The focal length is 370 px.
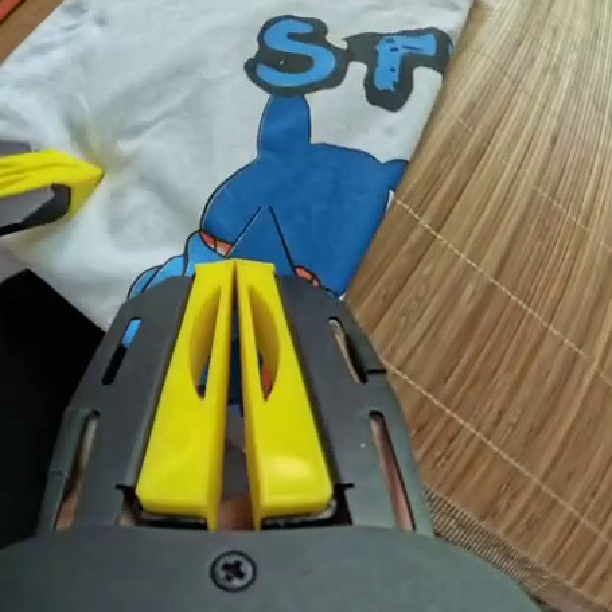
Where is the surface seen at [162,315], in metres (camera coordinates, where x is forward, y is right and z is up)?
(0.093, -0.037, -0.003)

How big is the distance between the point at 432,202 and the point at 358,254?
5.5 centimetres

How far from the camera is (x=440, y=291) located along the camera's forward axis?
0.595ft

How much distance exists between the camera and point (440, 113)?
195mm

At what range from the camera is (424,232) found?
18.5 centimetres

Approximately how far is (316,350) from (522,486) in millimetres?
152

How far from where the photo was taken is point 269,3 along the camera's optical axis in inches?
7.71

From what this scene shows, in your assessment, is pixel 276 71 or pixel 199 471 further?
pixel 276 71

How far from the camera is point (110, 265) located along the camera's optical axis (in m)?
0.167

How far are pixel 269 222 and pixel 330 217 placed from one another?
1.10 inches

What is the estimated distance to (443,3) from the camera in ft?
0.678

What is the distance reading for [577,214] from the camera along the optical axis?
7.58 inches

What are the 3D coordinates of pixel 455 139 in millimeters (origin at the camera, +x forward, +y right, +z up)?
(193, 87, 92)

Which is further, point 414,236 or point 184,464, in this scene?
point 414,236

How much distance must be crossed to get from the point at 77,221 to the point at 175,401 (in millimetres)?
149

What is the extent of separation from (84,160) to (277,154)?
10.9cm

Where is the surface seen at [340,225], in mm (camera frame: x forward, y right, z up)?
(168, 16, 36)

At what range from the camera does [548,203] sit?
19.3cm

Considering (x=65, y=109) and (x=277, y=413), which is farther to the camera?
(x=65, y=109)

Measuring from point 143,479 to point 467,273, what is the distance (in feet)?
0.568

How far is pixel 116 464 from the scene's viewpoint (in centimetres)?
6.0
